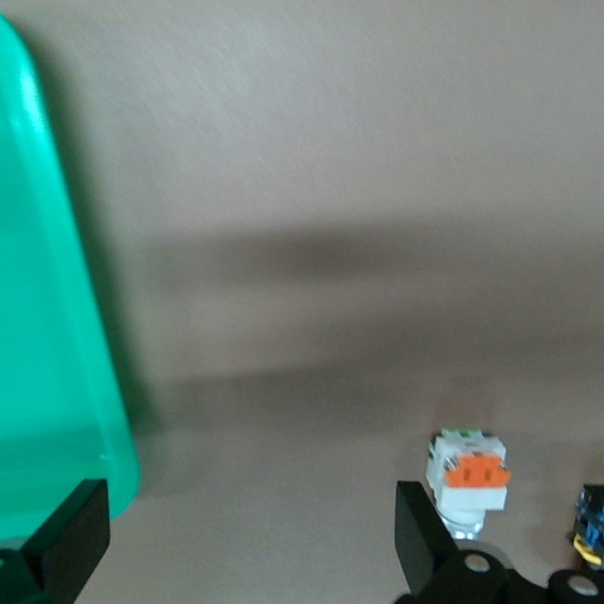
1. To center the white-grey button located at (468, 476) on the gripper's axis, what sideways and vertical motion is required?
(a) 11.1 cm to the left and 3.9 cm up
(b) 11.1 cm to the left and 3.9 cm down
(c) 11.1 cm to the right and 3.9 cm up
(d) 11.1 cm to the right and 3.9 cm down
(d) 11.1 cm to the right and 3.9 cm down
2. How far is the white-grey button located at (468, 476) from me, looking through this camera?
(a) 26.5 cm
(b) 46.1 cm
(a) 26.5 cm
